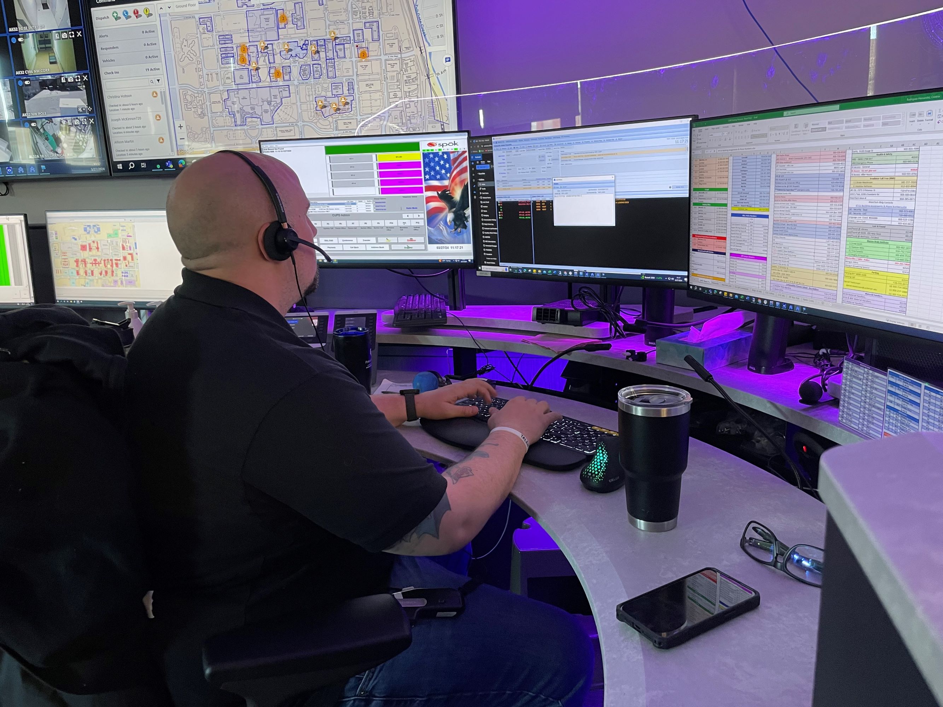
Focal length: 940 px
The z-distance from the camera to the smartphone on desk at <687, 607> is 113 centimeters.
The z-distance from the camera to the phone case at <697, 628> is 110 centimeters.
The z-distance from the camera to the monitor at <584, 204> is 205 centimeters.
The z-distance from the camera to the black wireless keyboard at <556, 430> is 169 centimeters.
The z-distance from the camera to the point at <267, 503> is 126 centimeters.
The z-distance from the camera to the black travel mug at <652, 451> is 127 centimeters.
